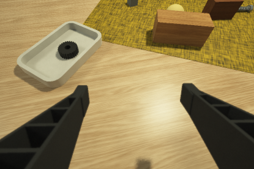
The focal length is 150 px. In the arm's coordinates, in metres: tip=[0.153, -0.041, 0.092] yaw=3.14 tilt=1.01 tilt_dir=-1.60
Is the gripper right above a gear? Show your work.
Gear: at (69, 52)
Where the gripper would land if lowered vertically: (129, 123)
Error right in the picture: about -0.096 m
Error up in the picture: about 0.114 m
Picture right, in the arm's axes = (cos(yaw), sin(yaw)) = (cos(3.14), sin(3.14)) = (-1.000, 0.002)
Picture up, in the arm's axes = (-sin(yaw), cos(yaw)) = (-0.002, -1.000)
Move = error right * picture right + error up * picture up = -0.096 * (-1.000, 0.002) + 0.114 * (-0.002, -1.000) = (0.096, -0.114) m
Target = tip + move = (0.153, -0.041) + (0.096, -0.114) = (0.249, -0.155) m
Length of the move = sqrt(0.096^2 + (-0.114)^2) = 0.149 m
Lined up (within 0.02 m)? 0.149 >= 0.02, so no
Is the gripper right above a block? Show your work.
Block: at (181, 27)
Where the gripper would land if lowered vertically: (129, 123)
Error right in the picture: about 0.097 m
Error up in the picture: about 0.151 m
Picture right, in the arm's axes = (cos(yaw), sin(yaw)) = (cos(3.14), sin(3.14)) = (-1.000, 0.002)
Picture up, in the arm's axes = (-sin(yaw), cos(yaw)) = (-0.002, -1.000)
Move = error right * picture right + error up * picture up = 0.097 * (-1.000, 0.002) + 0.151 * (-0.002, -1.000) = (-0.097, -0.151) m
Target = tip + move = (0.153, -0.041) + (-0.097, -0.151) = (0.056, -0.192) m
Length of the move = sqrt((-0.097)^2 + (-0.151)^2) = 0.179 m
Lined up (within 0.02 m)? 0.179 >= 0.02, so no
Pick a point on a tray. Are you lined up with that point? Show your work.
Tray: at (53, 60)
Where the gripper would land if lowered vertically: (129, 123)
Error right in the picture: about -0.126 m
Error up in the picture: about 0.106 m
Picture right, in the arm's axes = (cos(yaw), sin(yaw)) = (cos(3.14), sin(3.14)) = (-1.000, 0.002)
Picture up, in the arm's axes = (-sin(yaw), cos(yaw)) = (-0.002, -1.000)
Move = error right * picture right + error up * picture up = -0.126 * (-1.000, 0.002) + 0.106 * (-0.002, -1.000) = (0.126, -0.106) m
Target = tip + move = (0.153, -0.041) + (0.126, -0.106) = (0.279, -0.147) m
Length of the move = sqrt(0.126^2 + (-0.106)^2) = 0.165 m
Lined up (within 0.02 m)? 0.165 >= 0.02, so no
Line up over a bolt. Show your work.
Bolt: at (246, 8)
Where the gripper would land if lowered vertically: (129, 123)
Error right in the picture: about 0.292 m
Error up in the picture: about 0.267 m
Picture right, in the arm's axes = (cos(yaw), sin(yaw)) = (cos(3.14), sin(3.14)) = (-1.000, 0.002)
Picture up, in the arm's axes = (-sin(yaw), cos(yaw)) = (-0.002, -1.000)
Move = error right * picture right + error up * picture up = 0.292 * (-1.000, 0.002) + 0.267 * (-0.002, -1.000) = (-0.293, -0.266) m
Target = tip + move = (0.153, -0.041) + (-0.293, -0.266) = (-0.140, -0.307) m
Length of the move = sqrt((-0.293)^2 + (-0.266)^2) = 0.396 m
Lined up before moving (within 0.02 m)? 0.396 >= 0.02, so no
